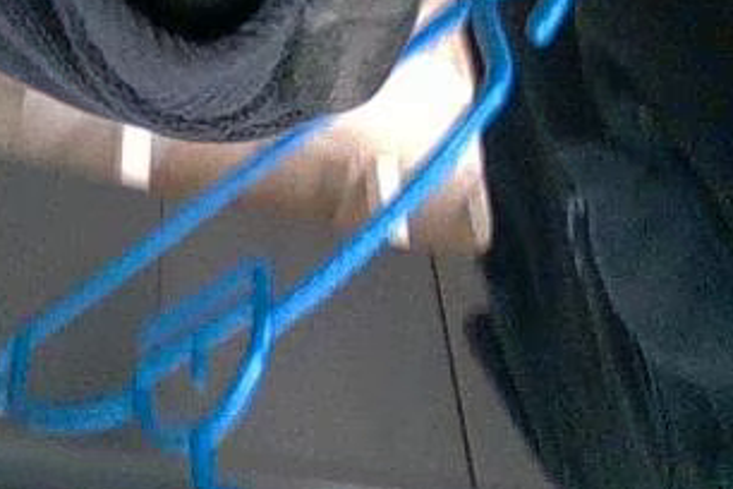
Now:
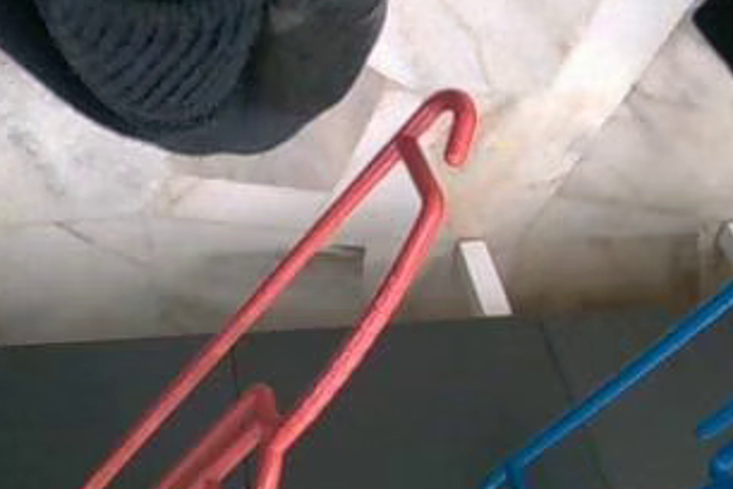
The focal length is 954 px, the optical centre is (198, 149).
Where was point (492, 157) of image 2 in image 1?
hidden
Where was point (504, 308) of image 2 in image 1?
[143, 183]
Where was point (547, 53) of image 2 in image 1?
out of view
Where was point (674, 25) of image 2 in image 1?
out of view
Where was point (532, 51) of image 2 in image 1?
out of view
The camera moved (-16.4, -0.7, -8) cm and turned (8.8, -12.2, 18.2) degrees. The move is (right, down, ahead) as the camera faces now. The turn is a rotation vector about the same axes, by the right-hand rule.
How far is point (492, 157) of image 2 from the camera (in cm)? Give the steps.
Match in image 1: hidden, so can't triangulate
Estimated depth ≈ 117.6 cm
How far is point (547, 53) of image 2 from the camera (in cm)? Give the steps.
Match in image 1: out of view, so can't triangulate
Estimated depth ≈ 108.7 cm
